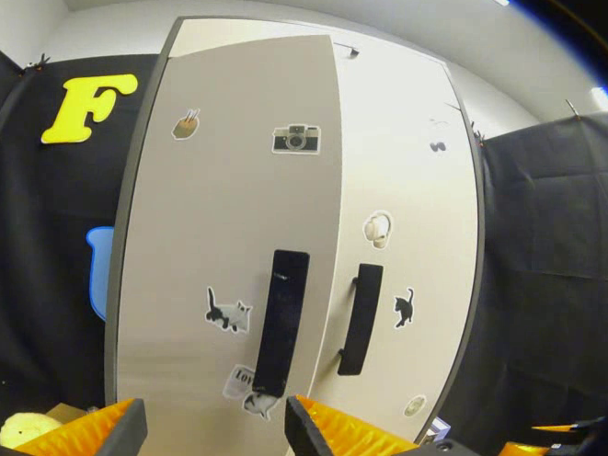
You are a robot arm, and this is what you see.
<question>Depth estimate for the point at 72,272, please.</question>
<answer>I'd estimate 571 millimetres.</answer>
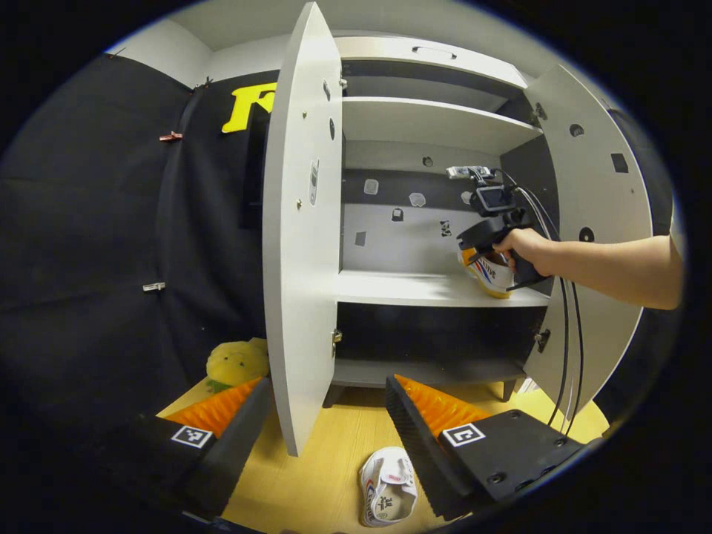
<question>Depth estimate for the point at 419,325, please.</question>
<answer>I'd estimate 658 millimetres.</answer>
